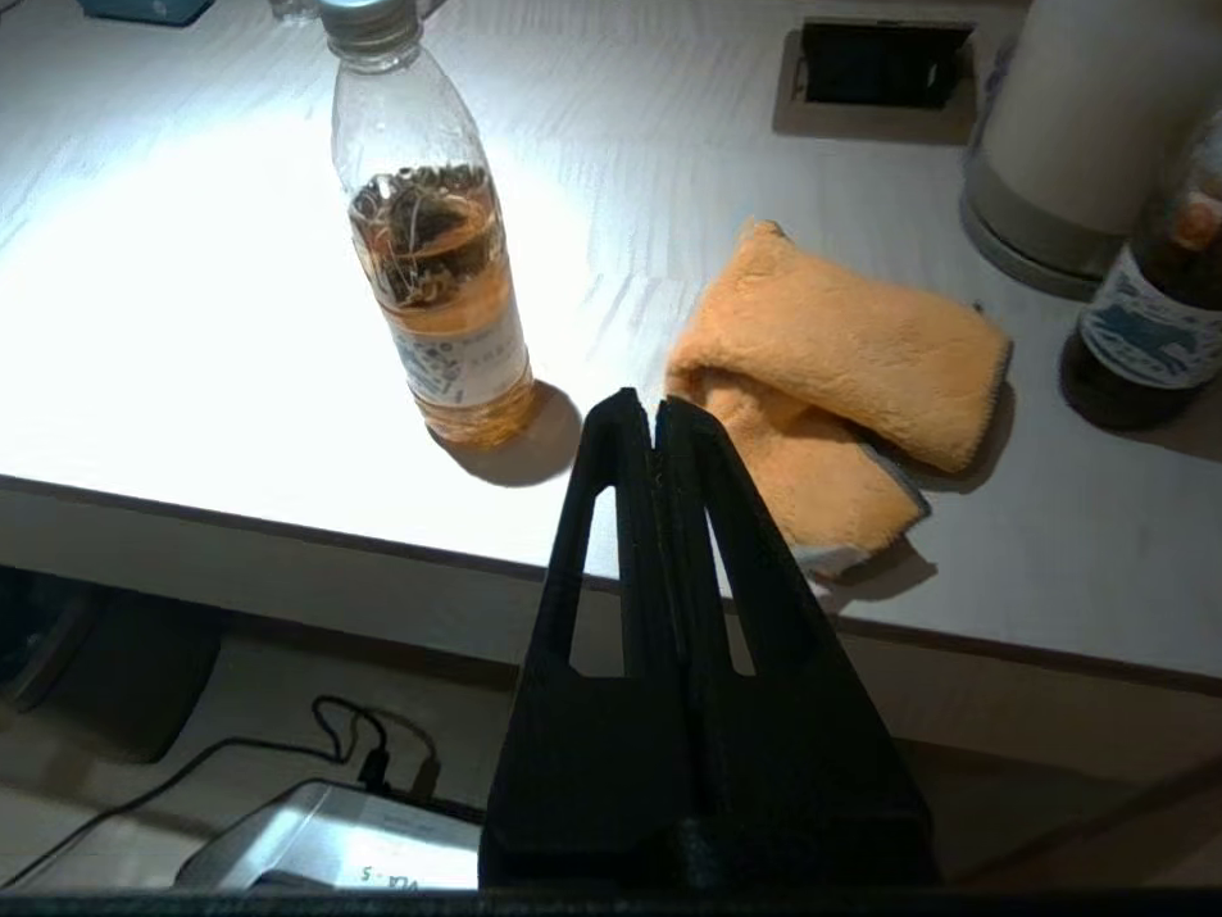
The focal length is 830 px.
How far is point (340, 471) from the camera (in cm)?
44.5
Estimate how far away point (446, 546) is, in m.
0.415
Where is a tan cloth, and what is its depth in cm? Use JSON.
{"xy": [814, 350], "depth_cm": 38.8}
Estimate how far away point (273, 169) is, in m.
0.596
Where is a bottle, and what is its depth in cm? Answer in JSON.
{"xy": [410, 162], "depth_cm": 31.1}
